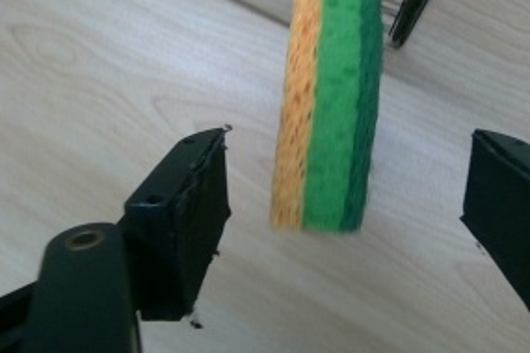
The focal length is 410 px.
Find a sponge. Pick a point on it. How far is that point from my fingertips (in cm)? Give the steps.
Where the fingertips would meet: at (343, 153), depth ≈ 11.2 cm
Sponge: at (335, 47), depth ≈ 10.8 cm
Ahead = object depth − fingertip depth = 10.8 − 11.2 = -0.4 cm
Right of the fingertips ≈ -0.2 cm
Down from the fingertips ≈ -2.9 cm
Total distance = √(ahead² + right² + down²) = √((-0.4)² + (-0.2)² + (-2.9)²) = 2.9 cm
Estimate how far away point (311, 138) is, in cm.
10.8
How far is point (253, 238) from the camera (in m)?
0.201
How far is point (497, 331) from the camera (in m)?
0.187
